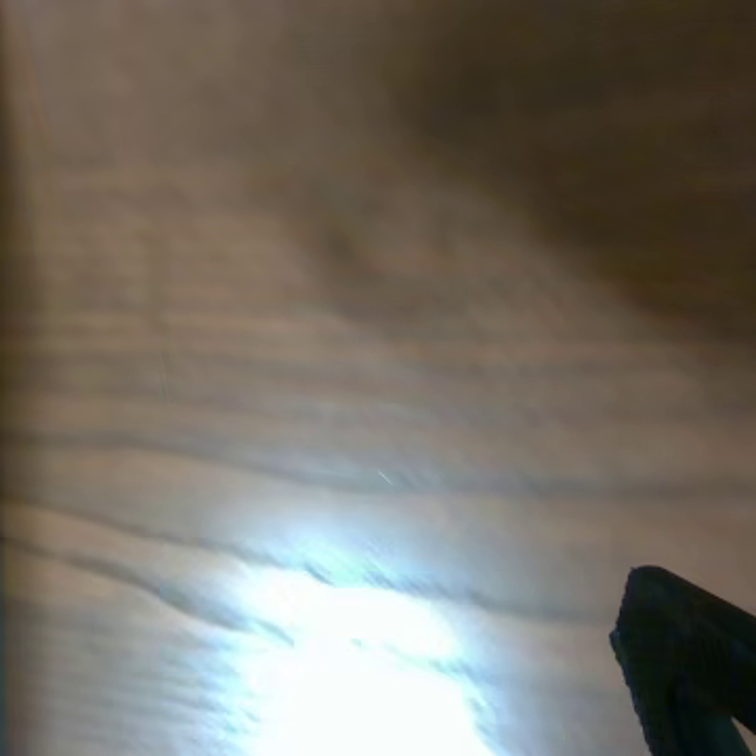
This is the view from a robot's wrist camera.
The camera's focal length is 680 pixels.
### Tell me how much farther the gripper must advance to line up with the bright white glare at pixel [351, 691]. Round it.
6 centimetres

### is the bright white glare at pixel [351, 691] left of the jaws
no

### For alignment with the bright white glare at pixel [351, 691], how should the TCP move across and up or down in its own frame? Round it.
right by 2 centimetres, down by 8 centimetres

